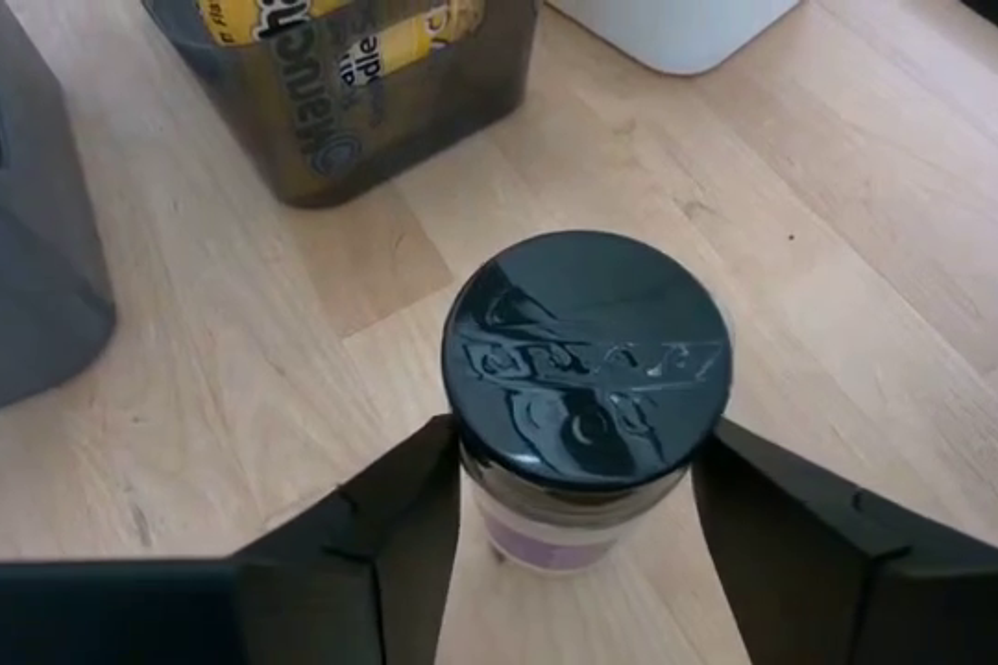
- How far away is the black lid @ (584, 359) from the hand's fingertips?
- 1.0 inches.
